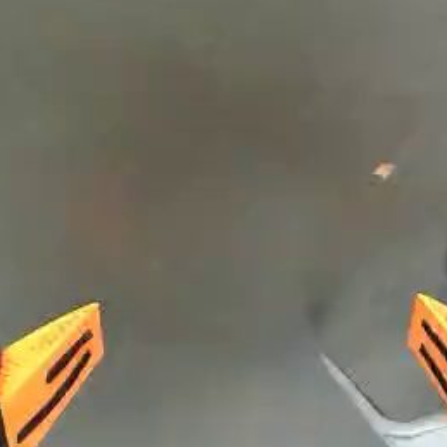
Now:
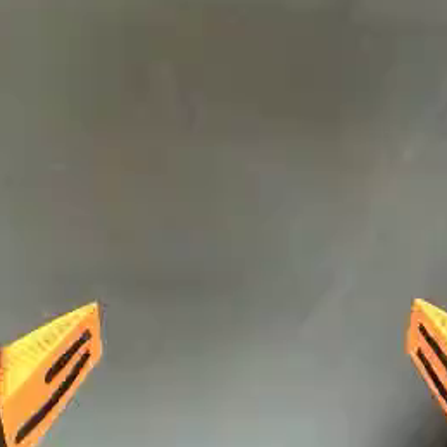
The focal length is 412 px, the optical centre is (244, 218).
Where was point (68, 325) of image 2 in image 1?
on the gripper
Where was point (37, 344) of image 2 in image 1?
on the gripper
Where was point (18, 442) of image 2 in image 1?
on the gripper
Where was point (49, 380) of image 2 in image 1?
on the gripper
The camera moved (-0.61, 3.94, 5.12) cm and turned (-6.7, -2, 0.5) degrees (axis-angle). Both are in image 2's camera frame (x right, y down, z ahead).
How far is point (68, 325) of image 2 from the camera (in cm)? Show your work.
Match in image 1: it moves with the camera, so can't triangulate
Estimated depth ~ 16.0 cm
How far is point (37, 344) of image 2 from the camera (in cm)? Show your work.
Match in image 1: it moves with the camera, so can't triangulate
Estimated depth ~ 14.4 cm
